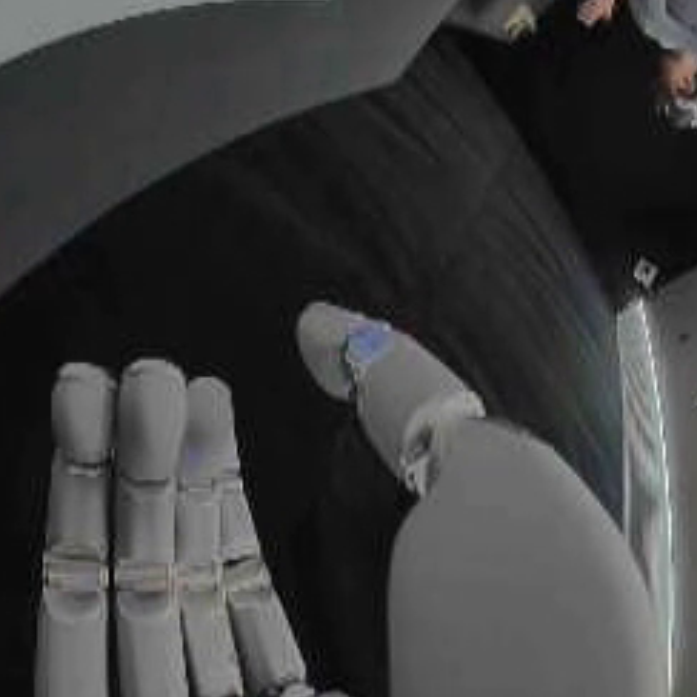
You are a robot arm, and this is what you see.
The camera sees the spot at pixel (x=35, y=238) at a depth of 9 in.
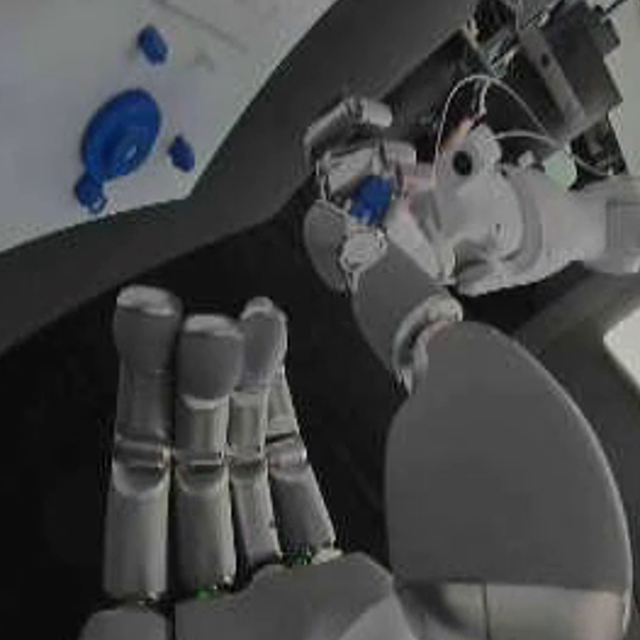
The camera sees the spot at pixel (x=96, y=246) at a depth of 11 in.
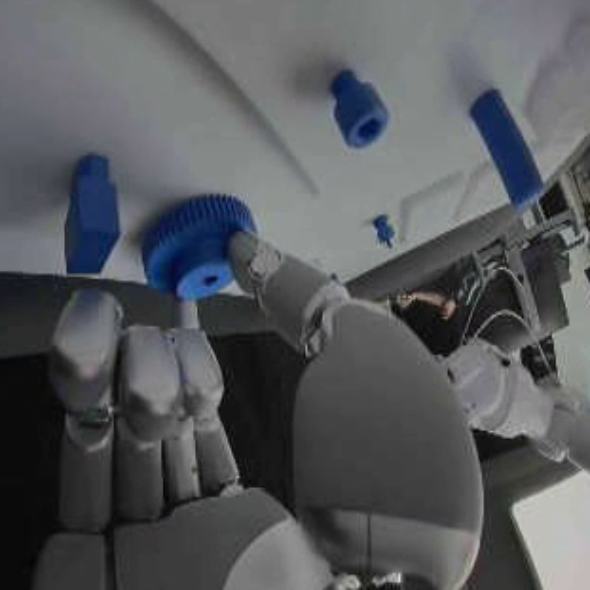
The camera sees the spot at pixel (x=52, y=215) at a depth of 3 in.
